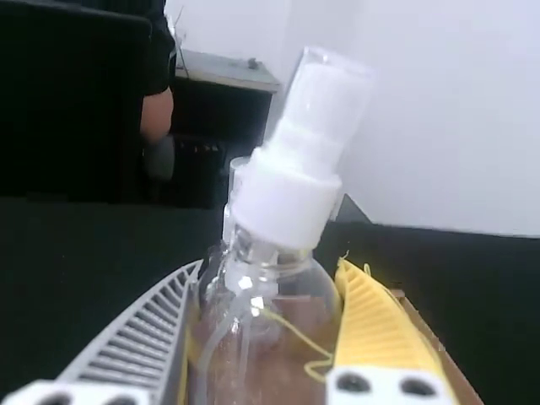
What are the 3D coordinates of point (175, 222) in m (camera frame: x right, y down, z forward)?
(-0.088, 0.027, 0.401)

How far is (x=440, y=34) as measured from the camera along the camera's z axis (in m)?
0.970

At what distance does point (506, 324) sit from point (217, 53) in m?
1.737

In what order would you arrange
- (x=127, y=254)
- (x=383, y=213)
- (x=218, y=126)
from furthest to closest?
(x=218, y=126)
(x=383, y=213)
(x=127, y=254)

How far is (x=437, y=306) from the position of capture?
0.384 metres

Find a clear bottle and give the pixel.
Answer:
(253, 337)

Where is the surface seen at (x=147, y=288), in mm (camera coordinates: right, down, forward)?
(-90, 73, 307)

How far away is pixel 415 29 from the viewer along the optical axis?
3.472ft

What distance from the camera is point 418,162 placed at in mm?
1020

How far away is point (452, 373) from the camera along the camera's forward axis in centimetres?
22.3

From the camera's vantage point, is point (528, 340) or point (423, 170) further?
point (423, 170)

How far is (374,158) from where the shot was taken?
121.3 centimetres

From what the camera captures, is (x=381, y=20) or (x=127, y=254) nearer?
(x=127, y=254)

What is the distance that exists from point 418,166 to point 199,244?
0.815 meters

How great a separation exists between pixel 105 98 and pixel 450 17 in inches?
33.58

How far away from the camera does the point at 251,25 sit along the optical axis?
1.799m

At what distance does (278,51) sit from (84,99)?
149.7 centimetres

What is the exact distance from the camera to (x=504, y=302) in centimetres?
41.5
